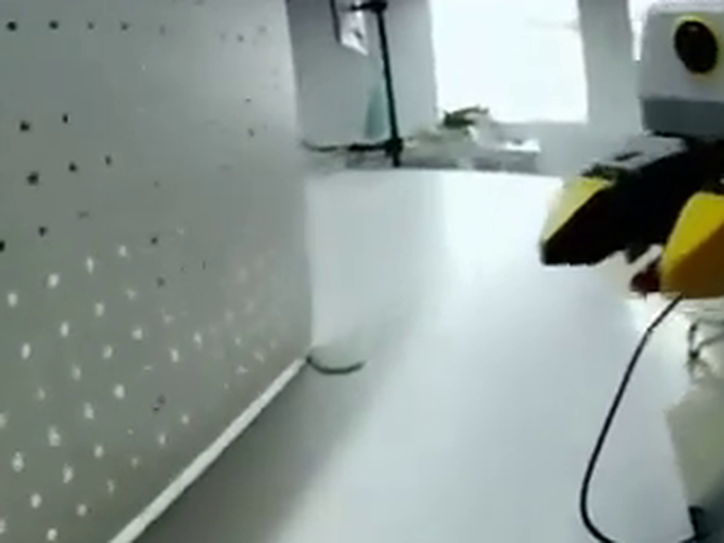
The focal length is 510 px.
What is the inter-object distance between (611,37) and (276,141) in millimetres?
5287

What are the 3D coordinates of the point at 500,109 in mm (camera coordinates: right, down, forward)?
(1431, -1597, 4808)

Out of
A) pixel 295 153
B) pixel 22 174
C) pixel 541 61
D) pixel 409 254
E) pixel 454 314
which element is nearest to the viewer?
pixel 22 174

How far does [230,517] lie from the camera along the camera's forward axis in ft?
0.976

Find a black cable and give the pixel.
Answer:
(585, 486)

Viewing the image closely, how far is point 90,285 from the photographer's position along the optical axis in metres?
0.238

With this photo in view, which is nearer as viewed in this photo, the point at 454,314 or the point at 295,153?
the point at 295,153

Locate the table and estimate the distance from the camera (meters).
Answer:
(488, 450), 0.371 meters

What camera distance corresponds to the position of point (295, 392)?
0.453 meters

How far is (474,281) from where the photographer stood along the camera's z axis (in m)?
0.732

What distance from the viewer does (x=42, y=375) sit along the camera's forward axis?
0.208m

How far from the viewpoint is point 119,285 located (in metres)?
0.260

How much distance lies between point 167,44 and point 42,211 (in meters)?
0.142

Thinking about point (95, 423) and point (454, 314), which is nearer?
point (95, 423)

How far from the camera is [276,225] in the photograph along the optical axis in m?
0.433

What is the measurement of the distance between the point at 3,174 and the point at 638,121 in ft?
17.885

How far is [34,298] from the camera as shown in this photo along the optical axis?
20.4cm

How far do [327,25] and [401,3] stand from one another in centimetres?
85.9

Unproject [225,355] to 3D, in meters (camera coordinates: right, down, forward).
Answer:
(-0.101, 0.063, 0.369)
